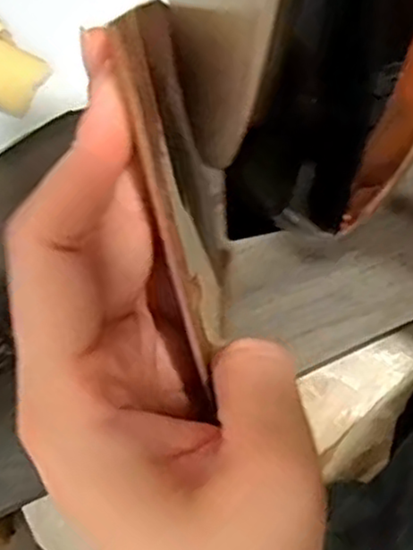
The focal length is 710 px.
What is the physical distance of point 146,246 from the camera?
178 millimetres

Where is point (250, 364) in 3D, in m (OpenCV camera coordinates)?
(0.011, 0.023, 0.178)

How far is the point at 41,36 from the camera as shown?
0.514 meters

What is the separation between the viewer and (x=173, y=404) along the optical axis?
19.9cm

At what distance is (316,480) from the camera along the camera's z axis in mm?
161

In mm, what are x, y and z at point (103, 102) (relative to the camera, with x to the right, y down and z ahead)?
(-23, -39, 163)

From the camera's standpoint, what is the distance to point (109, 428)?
0.507 ft

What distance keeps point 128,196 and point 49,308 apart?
36 mm

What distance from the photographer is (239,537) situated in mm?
156

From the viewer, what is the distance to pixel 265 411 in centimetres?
16.7

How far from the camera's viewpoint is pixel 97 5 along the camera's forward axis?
0.508 m

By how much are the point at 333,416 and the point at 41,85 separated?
12.15 inches

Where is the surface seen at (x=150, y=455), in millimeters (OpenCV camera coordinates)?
(-12, 41, 160)

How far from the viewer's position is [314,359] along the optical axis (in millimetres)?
416

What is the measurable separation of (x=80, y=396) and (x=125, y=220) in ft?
0.152

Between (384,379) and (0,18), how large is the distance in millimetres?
384
